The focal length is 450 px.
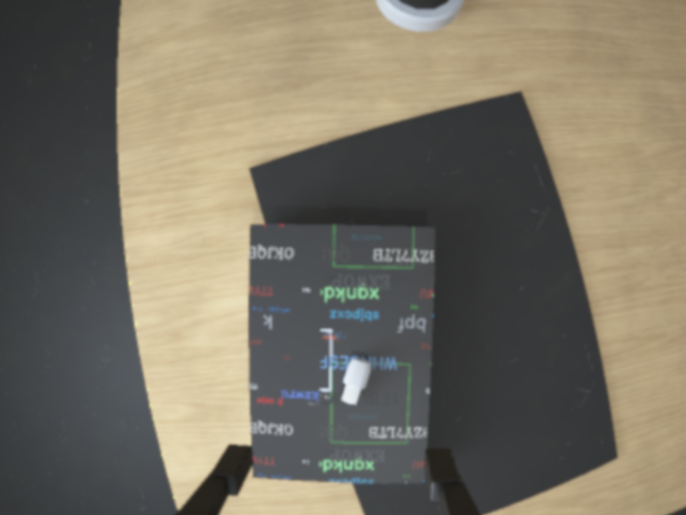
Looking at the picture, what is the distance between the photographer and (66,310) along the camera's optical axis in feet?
3.697

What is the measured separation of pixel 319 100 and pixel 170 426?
352 millimetres

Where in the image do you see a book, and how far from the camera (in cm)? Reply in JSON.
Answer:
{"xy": [314, 345], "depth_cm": 36.8}

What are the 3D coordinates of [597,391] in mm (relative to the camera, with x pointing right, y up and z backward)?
(257, -134, -393)

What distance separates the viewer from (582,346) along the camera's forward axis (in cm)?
39.5

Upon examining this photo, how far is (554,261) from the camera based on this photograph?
398 millimetres

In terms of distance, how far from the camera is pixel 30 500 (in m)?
1.119

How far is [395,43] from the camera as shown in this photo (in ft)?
1.350

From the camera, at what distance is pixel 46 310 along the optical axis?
3.705ft

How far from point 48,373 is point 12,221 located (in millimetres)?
475

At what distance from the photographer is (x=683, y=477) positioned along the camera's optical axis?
388mm

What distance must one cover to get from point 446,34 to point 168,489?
50.01 inches

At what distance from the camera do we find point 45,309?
3.706 feet

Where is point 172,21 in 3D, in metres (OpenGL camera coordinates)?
(-0.184, 0.255, -0.420)

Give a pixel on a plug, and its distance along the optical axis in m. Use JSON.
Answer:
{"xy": [355, 379], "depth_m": 0.352}
